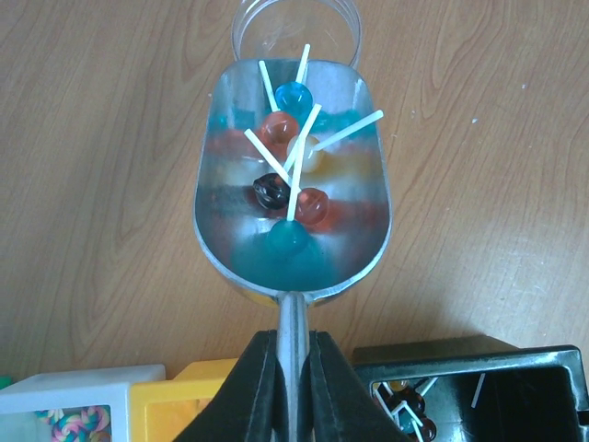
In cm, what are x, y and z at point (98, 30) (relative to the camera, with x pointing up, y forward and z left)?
(16.3, 30.2, 16.4)

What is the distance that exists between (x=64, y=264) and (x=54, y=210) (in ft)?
0.148

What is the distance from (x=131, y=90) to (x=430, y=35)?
0.248 meters

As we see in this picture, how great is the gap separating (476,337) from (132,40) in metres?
0.359

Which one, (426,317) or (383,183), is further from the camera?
(426,317)

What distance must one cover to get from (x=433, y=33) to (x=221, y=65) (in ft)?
0.572

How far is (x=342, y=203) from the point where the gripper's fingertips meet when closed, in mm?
50

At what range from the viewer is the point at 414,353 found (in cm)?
23.5

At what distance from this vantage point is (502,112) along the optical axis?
27.9cm

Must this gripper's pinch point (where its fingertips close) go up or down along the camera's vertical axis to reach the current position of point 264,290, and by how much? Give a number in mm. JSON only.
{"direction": "up", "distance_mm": 17}

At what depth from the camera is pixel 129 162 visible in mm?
289

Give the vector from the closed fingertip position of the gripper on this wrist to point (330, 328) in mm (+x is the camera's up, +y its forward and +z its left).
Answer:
(-44, 173, -29)

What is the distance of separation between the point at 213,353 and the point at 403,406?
14.0 cm

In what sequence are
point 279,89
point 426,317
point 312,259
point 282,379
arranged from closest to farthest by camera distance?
1. point 282,379
2. point 312,259
3. point 279,89
4. point 426,317

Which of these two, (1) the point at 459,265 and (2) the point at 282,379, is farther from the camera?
(1) the point at 459,265

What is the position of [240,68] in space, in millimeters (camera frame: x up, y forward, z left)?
(59, 136, 19)

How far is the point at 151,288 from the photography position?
0.912 ft

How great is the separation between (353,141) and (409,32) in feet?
0.717

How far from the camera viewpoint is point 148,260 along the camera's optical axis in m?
0.280

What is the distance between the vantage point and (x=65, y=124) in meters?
0.295

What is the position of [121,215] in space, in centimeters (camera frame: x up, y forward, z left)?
(0.6, 28.5, 13.5)

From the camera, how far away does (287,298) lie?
0.283 ft

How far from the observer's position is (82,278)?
28.1 cm

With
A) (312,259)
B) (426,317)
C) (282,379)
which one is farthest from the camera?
(426,317)

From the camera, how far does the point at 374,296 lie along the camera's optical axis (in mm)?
269

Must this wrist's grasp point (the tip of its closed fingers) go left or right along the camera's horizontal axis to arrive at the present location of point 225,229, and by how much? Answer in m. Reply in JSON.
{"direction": "left", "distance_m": 0.020}

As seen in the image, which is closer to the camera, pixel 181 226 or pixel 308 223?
pixel 308 223
